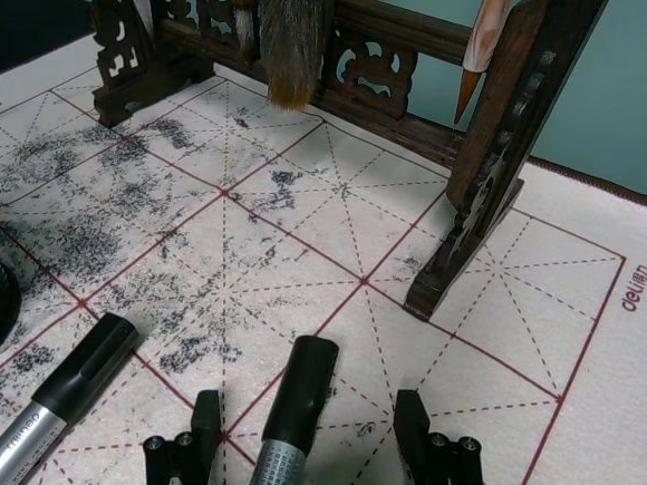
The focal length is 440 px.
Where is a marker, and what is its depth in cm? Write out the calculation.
Position in the image: (60, 401)
Endpoints: (19, 416), (52, 444)
Span in pixels = √((52 − 19)² + (444 − 416)²) = 43 px
Physical span ≈ 1.6 cm
Depth = focal length × physical span / span in pixels = 440 × 1.6 / 43 = 16.4 cm
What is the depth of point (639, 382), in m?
0.186
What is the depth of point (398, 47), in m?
0.186
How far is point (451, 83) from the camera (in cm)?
29.7
